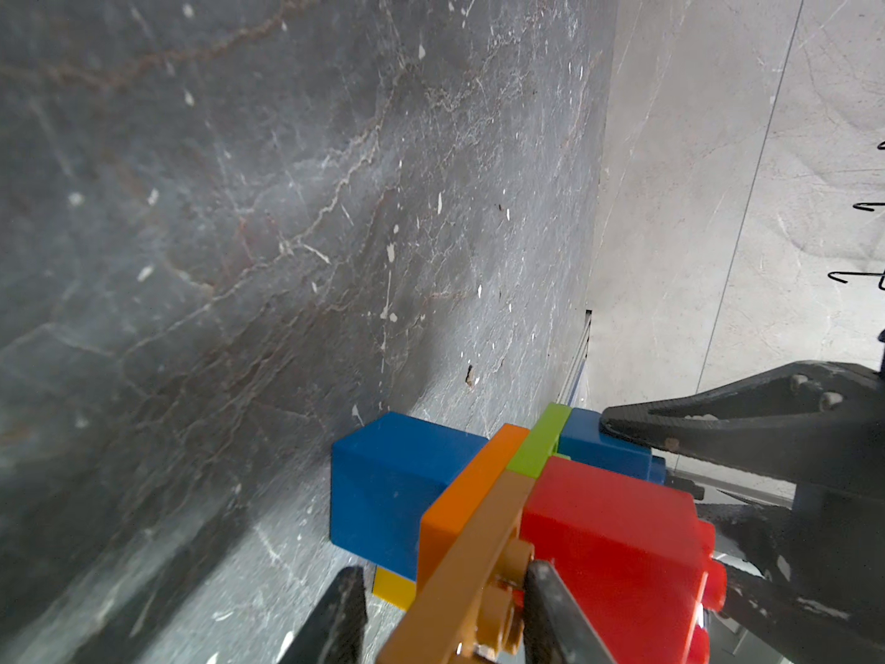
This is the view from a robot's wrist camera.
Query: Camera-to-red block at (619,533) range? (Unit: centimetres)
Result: 9.2
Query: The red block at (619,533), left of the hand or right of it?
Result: right
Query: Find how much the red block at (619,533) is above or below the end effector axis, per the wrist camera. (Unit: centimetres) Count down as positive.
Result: -1.4
